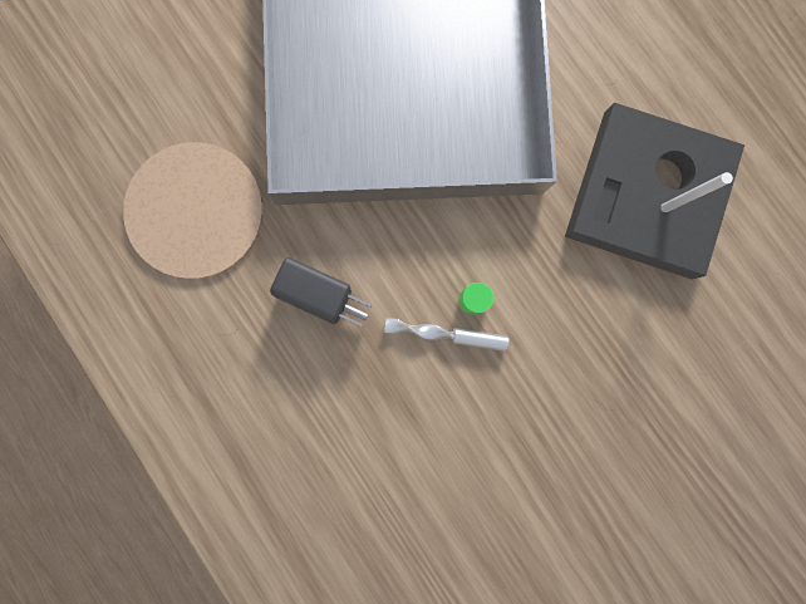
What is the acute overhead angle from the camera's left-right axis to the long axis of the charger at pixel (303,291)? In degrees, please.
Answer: 24
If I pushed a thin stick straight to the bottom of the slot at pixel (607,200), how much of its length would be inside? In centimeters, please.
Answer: 0.3
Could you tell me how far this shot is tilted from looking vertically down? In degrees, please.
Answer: 7
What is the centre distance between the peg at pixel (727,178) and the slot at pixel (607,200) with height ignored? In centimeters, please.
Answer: 3.6
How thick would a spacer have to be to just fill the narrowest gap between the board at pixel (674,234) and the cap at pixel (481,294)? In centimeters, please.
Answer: 6.3
